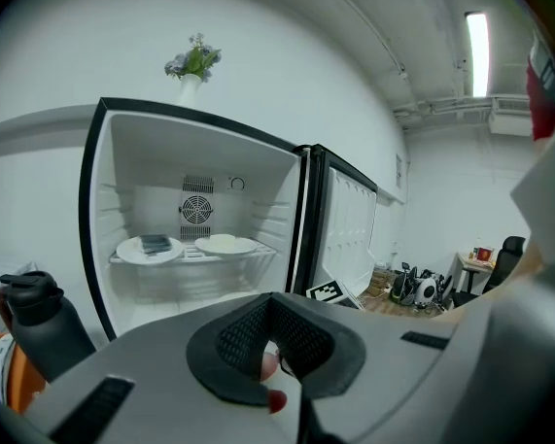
Taking depth into account, what's the distance between the surface at (173, 103) and the surface at (279, 217), in centimetres? Format: JSON
=> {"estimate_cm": 40.6}
Give me the range from the camera to the surface at (152, 250). Measure in centimetres. Format: JSON
=> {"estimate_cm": 21.1}
Estimate depth: the surface at (355, 215). Measure in centimetres. Format: JSON
=> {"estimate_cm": 45.4}
With the surface at (149, 163) as zero, what's the depth of the surface at (368, 154), in centimetres? Format: JSON
=> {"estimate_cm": 107.3}
From the camera, how far is the surface at (254, 186), in centimetres? Format: JSON
=> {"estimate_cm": 47.2}
How far would I have to move to get from the surface at (254, 186) to the surface at (368, 154) in a straight line, in centimetres? Format: JSON
=> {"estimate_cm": 150.5}
62 centimeters — is the surface at (279, 217) closer than that to the camera? Format: JSON
=> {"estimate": true}
The surface at (173, 103) is how far from the camera, in centimetres? Format: JSON
=> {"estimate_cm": 25.7}
